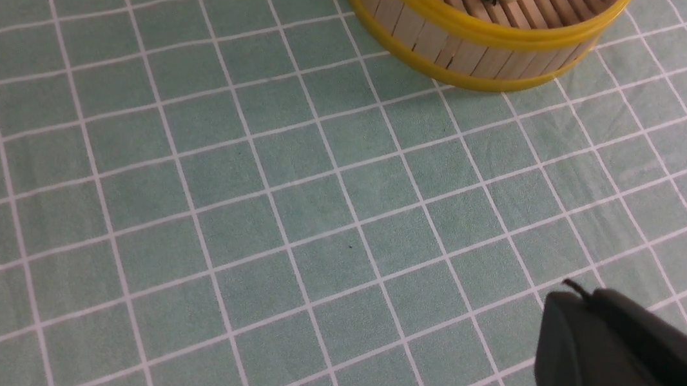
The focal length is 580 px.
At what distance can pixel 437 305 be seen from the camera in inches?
14.25

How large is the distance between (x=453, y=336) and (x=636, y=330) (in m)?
0.27

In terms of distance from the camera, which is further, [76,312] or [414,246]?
[414,246]

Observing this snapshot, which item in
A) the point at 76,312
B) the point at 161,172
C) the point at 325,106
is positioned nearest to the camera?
the point at 76,312

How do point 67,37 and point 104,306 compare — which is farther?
point 67,37

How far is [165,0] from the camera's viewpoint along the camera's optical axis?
0.40 meters

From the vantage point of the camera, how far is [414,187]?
387mm

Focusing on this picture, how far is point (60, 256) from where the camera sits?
1.095ft

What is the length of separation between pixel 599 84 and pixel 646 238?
0.403ft

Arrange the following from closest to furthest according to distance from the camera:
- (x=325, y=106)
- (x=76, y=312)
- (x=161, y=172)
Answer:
1. (x=76, y=312)
2. (x=161, y=172)
3. (x=325, y=106)

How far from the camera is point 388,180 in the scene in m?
0.39

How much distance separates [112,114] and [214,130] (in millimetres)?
62

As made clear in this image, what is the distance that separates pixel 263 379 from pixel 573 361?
0.864 feet

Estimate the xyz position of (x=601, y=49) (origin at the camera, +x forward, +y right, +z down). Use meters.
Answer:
(0.456, 0.204, -0.113)

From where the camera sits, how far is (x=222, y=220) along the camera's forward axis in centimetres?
35.7

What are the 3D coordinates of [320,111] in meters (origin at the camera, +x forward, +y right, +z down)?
(0.394, -0.015, -0.056)

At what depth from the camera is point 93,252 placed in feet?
1.11

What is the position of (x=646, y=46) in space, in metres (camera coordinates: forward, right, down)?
(0.466, 0.245, -0.118)

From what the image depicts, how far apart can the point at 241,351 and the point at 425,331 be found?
0.360 feet

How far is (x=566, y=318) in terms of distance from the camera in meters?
0.10

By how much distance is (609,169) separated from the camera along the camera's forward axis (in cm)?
41.9

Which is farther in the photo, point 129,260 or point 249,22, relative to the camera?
point 249,22

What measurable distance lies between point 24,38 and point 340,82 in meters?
0.20
